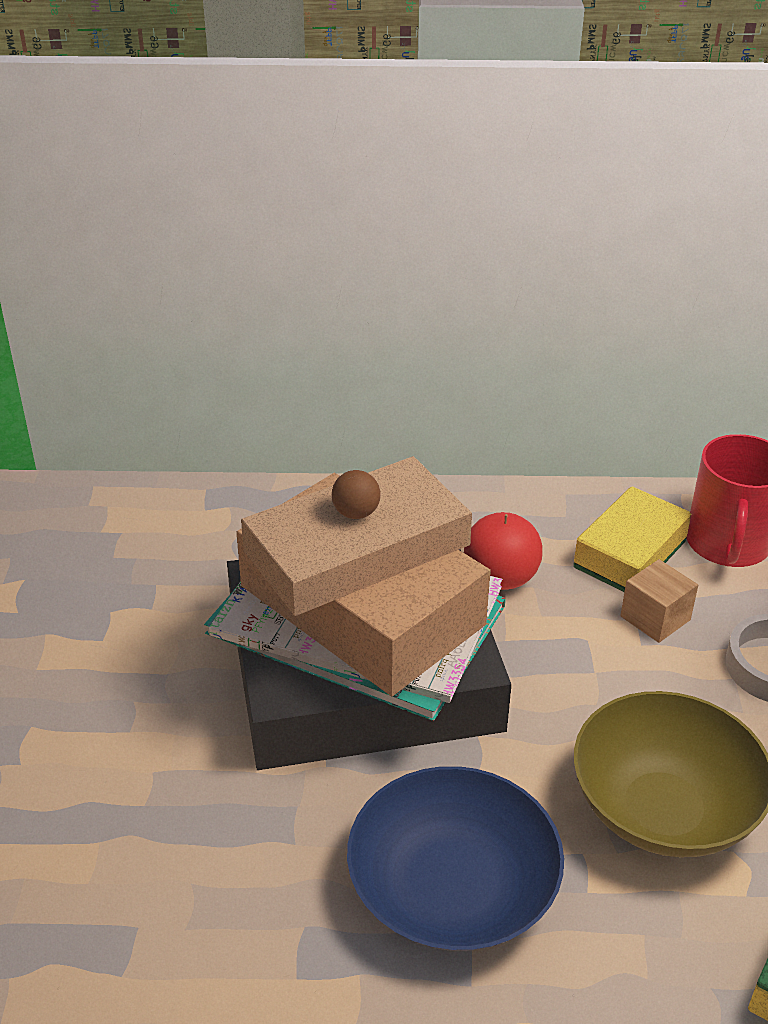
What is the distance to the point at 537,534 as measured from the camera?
121.2cm

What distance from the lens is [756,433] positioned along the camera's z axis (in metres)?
1.566

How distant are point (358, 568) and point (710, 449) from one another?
445 mm

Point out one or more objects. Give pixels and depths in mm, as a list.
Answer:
- bowl [672,773]: 1055 mm
- block [658,600]: 1154 mm

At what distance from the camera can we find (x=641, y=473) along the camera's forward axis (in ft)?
5.277

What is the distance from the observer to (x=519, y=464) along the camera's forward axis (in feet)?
5.255

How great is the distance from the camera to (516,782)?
1.052 meters

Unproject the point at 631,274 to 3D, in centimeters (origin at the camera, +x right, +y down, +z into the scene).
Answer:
(28.1, -26.9, 142.8)

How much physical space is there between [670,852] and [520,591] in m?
0.345

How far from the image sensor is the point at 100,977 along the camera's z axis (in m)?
0.914

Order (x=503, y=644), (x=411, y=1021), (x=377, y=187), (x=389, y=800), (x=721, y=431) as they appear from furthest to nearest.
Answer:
(x=721, y=431)
(x=377, y=187)
(x=503, y=644)
(x=389, y=800)
(x=411, y=1021)

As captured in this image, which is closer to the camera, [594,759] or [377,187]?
[594,759]

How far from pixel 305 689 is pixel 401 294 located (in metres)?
0.570

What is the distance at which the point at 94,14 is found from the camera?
354.0 centimetres

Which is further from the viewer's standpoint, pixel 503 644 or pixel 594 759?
pixel 503 644

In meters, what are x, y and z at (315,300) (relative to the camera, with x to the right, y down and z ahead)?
(-0.079, -0.244, 1.454)

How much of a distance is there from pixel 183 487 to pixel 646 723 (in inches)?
22.21

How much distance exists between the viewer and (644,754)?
1064 mm
